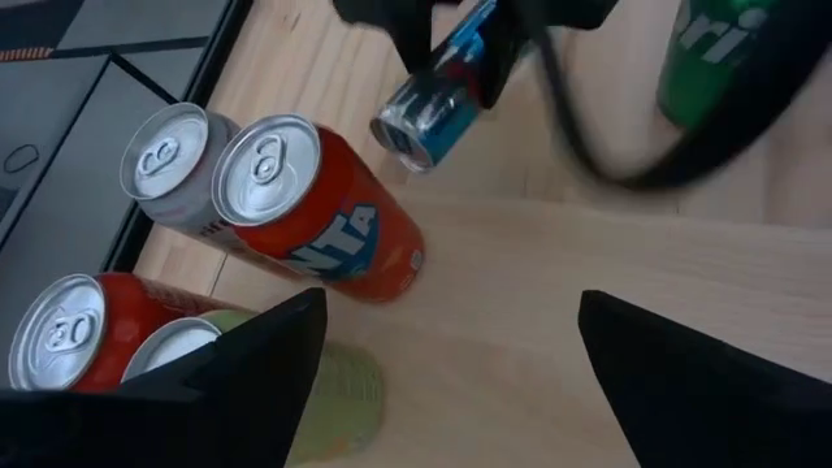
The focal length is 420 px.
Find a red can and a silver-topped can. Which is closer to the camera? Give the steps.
Red can: at (304, 202), depth ≈ 16.7 cm
Silver-topped can: at (180, 141), depth ≈ 20.2 cm
Comparison: 16.7 < 20.2
Closer to the camera: red can
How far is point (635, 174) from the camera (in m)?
0.289
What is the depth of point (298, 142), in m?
0.176
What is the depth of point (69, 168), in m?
1.985
